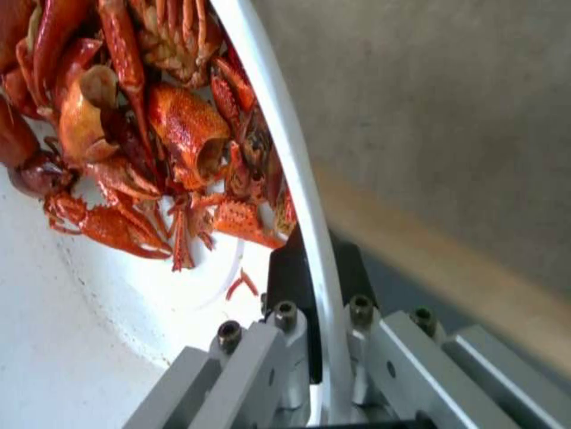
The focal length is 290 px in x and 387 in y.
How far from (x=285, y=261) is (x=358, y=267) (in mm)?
28

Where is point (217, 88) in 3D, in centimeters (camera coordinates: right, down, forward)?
(-3.3, -4.7, 14.2)

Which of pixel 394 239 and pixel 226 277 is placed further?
pixel 394 239

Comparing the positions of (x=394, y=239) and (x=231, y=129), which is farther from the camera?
(x=394, y=239)

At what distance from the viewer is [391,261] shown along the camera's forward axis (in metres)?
0.245

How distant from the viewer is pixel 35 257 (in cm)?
18.3

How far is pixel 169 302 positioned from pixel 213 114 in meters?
0.105

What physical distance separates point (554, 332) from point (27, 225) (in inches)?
13.74

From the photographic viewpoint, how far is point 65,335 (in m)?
0.189

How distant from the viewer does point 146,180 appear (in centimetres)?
15.8

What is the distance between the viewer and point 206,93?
148mm

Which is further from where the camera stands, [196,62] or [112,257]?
[112,257]

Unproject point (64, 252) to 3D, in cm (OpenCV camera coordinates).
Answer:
(-14.7, 1.9, 19.1)

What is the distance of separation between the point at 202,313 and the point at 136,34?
12.5cm

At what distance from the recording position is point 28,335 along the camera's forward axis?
7.07 inches

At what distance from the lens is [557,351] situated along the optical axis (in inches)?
7.70

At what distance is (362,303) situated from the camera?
0.311 feet
